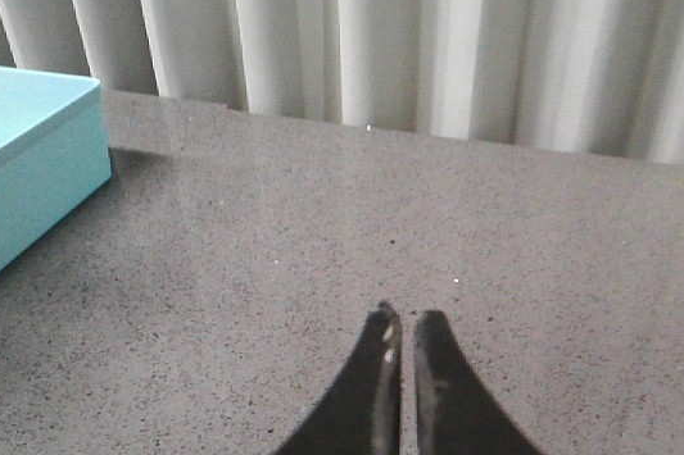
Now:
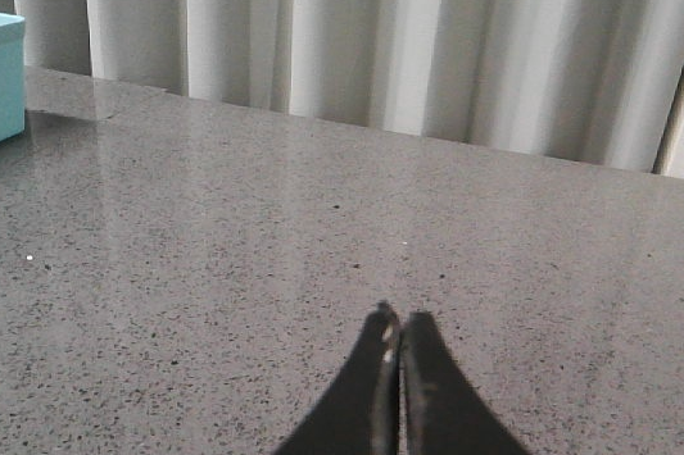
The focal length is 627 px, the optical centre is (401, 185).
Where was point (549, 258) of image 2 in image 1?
[591, 287]
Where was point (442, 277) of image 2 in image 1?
[490, 319]
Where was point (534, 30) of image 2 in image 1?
[575, 34]
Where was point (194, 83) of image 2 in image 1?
[253, 97]
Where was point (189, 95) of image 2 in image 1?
[249, 110]
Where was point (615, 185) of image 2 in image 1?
[658, 185]
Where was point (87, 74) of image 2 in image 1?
[154, 93]
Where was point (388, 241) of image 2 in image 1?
[440, 279]
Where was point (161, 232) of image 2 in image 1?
[243, 287]
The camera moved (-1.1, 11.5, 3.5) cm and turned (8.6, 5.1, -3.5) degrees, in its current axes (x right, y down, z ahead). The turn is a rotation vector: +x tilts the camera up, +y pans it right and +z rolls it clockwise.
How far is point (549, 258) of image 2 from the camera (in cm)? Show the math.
Same point in image 1: (591, 287)
Lens distortion: small
Without the rotation = (591, 287) rotated by (-8.6, -5.1, 3.5) degrees = (528, 393)
Parallax in y = 393 - 258 = 135 px
Pixels from centre = 393 - 185 = 208 px
Depth = (focal length × move down - pixels from centre × move ahead) / parallax = (627 × 11.5 - 208 × 3.5) / 135 = (7210.5 - 728) / 135 = 6482.5 / 135 = 48.0 cm
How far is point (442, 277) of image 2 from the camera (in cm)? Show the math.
Same point in image 1: (490, 319)
Lens distortion: small
Without the rotation = (490, 319) rotated by (-8.6, -5.1, 3.5) degrees = (425, 424)
Parallax in y = 424 - 277 = 147 px
Pixels from centre = 424 - 185 = 239 px
Depth = (focal length × move down - pixels from centre × move ahead) / parallax = (627 × 11.5 - 239 × 3.5) / 147 = (7210.5 - 836.5) / 147 = 6374 / 147 = 43.4 cm
